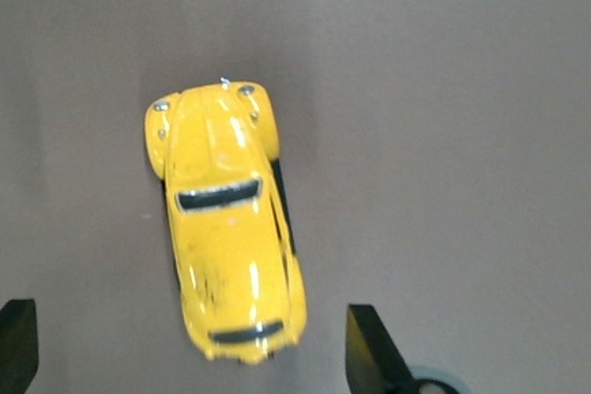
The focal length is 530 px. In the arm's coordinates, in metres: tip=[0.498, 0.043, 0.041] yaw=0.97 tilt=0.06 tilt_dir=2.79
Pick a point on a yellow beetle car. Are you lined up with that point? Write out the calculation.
Yellow beetle car: at (210, 134)
Spot straight below the gripper: (197, 303)
Offset right in the image ≈ 0.005 m
Offset up in the image ≈ 0.055 m
Image right, in the arm's axes = (cos(yaw), sin(yaw)) = (cos(0.97), sin(0.97)) = (0.565, 0.825)
Image up, in the arm's axes = (-sin(yaw), cos(yaw)) = (-0.825, 0.565)
Move = offset right * image right + offset up * image up = 0.005 * (0.565, 0.825) + 0.055 * (-0.825, 0.565) = (-0.043, 0.035) m
Goal = tip + move = (0.498, 0.043) + (-0.043, 0.035) = (0.455, 0.078) m
Distance to move = sqrt((-0.043)^2 + 0.035^2) = 0.055 m
Lined up (within 0.02 m)? 0.055 >= 0.02, so no
